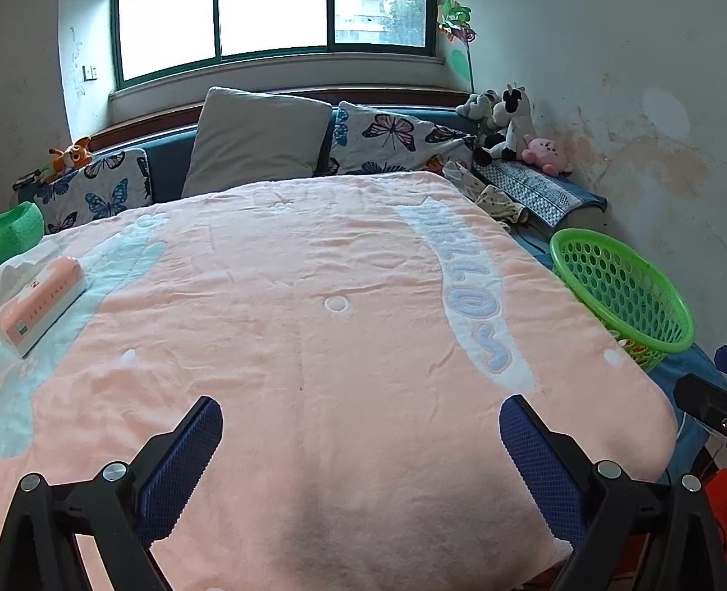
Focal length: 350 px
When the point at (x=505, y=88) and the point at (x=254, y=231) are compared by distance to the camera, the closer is the point at (x=254, y=231).
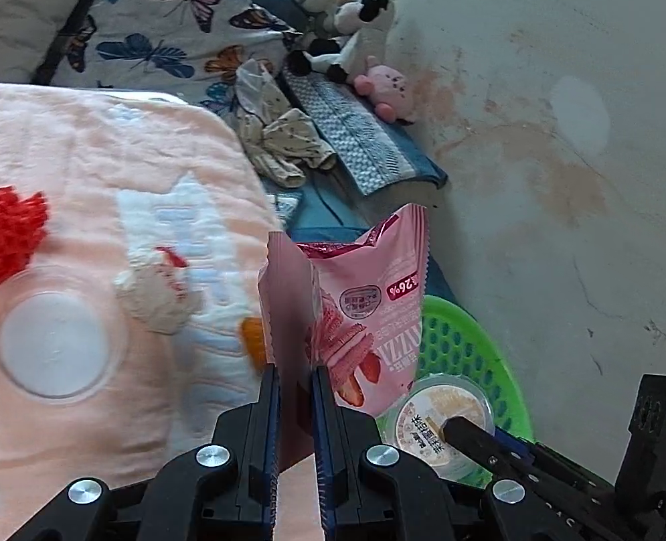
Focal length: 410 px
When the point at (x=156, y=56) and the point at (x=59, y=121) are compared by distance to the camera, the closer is the point at (x=59, y=121).
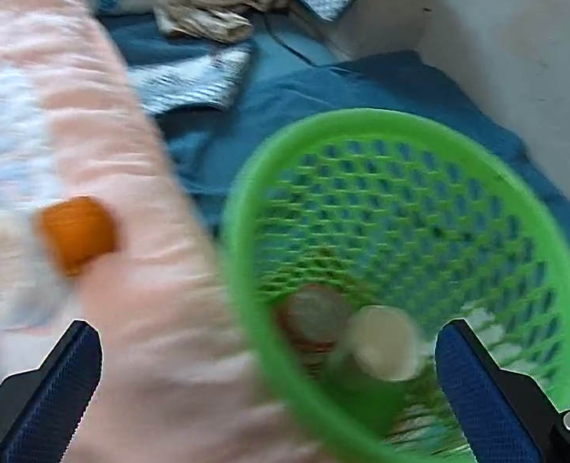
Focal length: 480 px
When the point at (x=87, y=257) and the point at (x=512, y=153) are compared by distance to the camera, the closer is the point at (x=87, y=257).
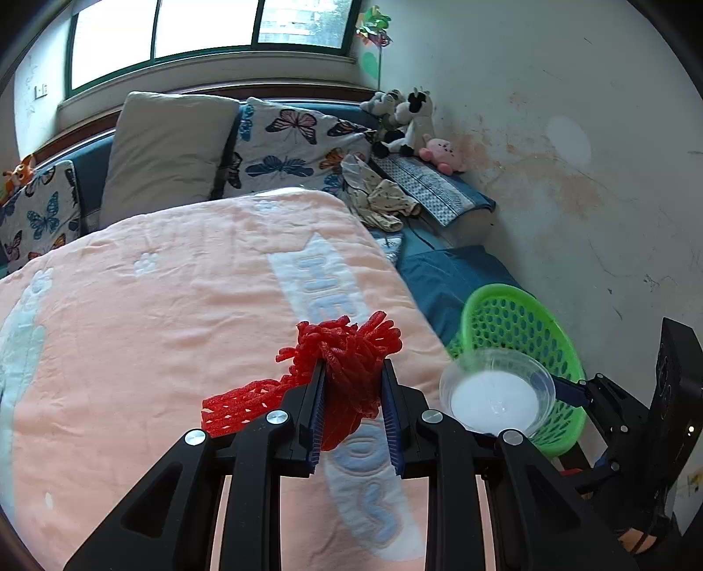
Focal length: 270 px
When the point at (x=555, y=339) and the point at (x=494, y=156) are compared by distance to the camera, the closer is the point at (x=555, y=339).
